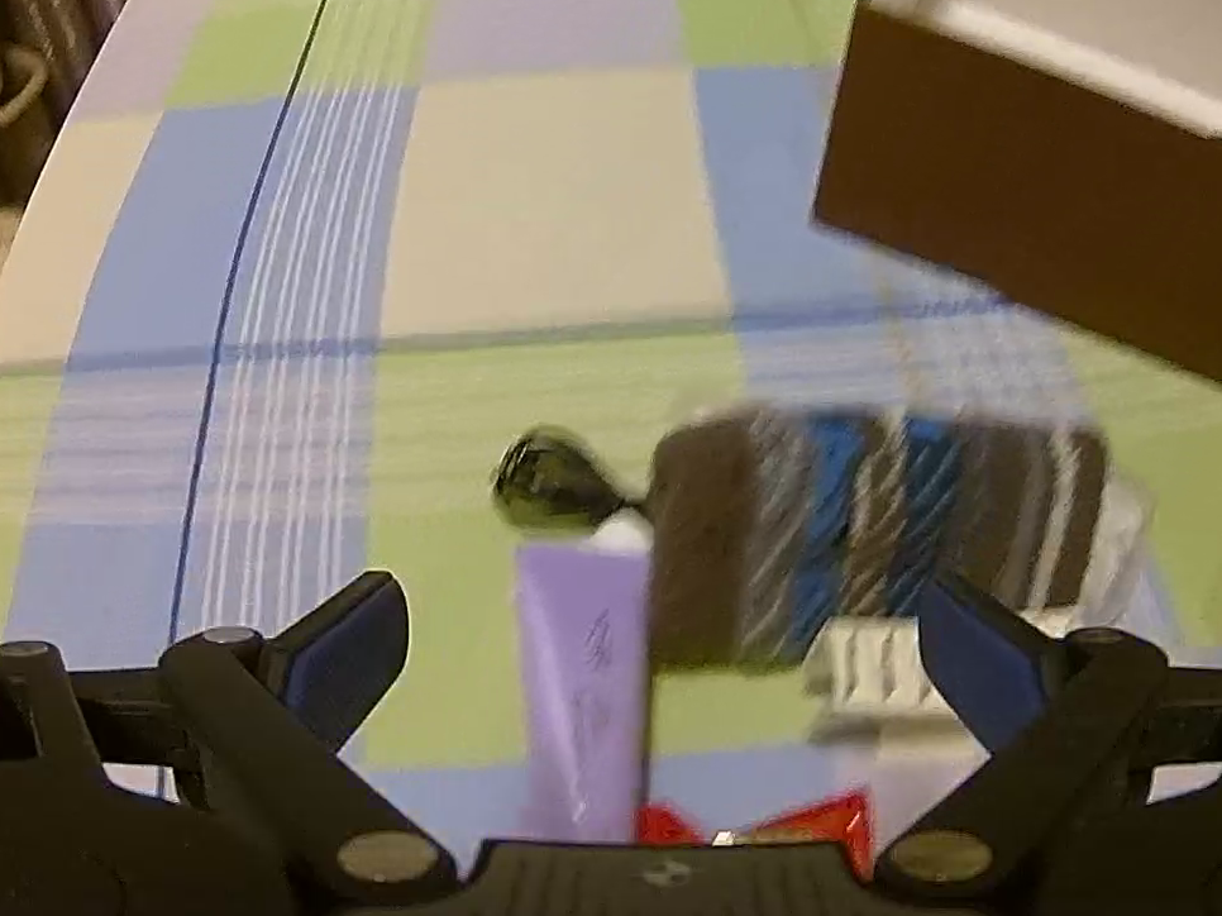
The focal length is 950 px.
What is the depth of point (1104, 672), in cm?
8.8
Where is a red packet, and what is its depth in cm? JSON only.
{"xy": [841, 817], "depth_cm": 24.7}
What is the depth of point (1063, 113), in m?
0.32
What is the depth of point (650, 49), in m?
0.50
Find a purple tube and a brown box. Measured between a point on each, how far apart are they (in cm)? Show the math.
Purple tube: at (581, 601), depth ≈ 27.6 cm
Brown box: at (1094, 104), depth ≈ 31.5 cm
Gap across the image ≈ 24.8 cm
Depth gap = 31.5 - 27.6 = 3.9 cm
Distance = √(gap across the image² + depth gap²) = √(24.8² + 3.9²) = 25.1 cm
